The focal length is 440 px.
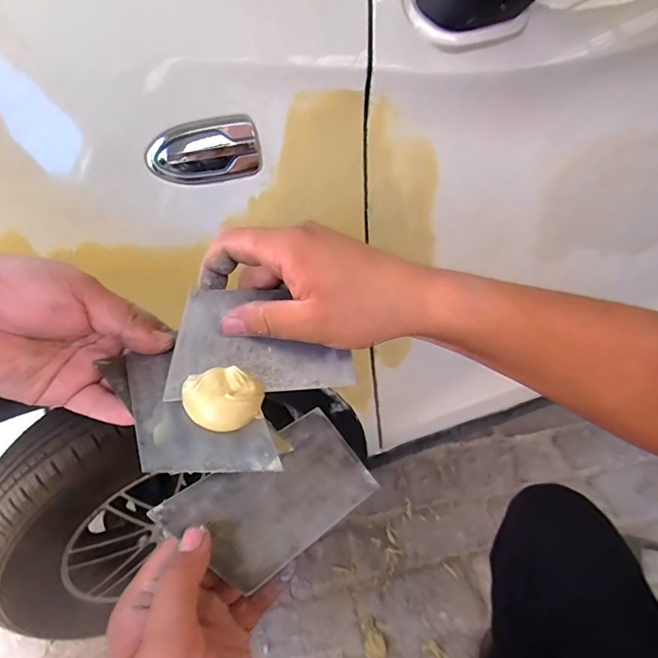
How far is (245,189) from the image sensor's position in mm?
483

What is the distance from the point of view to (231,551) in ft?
0.891

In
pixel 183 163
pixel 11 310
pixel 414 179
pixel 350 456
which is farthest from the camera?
pixel 414 179

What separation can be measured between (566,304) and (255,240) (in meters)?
0.206

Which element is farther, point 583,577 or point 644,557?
point 644,557

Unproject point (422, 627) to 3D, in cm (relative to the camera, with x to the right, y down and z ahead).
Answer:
(18.7, 60.0, 89.2)

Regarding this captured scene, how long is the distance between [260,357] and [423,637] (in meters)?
0.856

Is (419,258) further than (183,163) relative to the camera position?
Yes

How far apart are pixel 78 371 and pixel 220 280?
10.9 cm

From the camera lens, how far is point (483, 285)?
290mm

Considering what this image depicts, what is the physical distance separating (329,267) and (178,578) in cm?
19.1

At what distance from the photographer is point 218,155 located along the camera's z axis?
457 millimetres

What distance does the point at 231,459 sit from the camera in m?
0.258

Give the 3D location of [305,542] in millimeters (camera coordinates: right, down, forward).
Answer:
(-16, 141, 294)

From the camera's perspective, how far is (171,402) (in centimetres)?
27.7

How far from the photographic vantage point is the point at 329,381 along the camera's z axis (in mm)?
318

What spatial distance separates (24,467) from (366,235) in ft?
1.866

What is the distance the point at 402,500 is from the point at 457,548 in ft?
0.531

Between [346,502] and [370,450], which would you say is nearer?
[346,502]

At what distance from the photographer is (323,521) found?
30.5cm

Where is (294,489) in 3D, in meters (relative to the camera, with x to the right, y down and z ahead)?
(-0.025, 0.113, 0.313)

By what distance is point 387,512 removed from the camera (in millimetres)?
1082

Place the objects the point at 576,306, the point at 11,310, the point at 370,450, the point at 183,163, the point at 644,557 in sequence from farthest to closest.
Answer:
1. the point at 644,557
2. the point at 370,450
3. the point at 183,163
4. the point at 576,306
5. the point at 11,310
